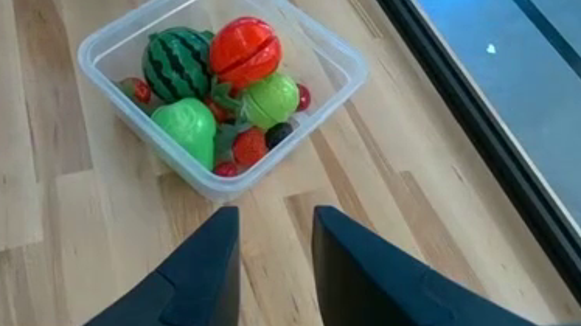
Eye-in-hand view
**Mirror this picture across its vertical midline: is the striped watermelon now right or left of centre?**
right

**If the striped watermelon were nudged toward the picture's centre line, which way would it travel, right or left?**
right

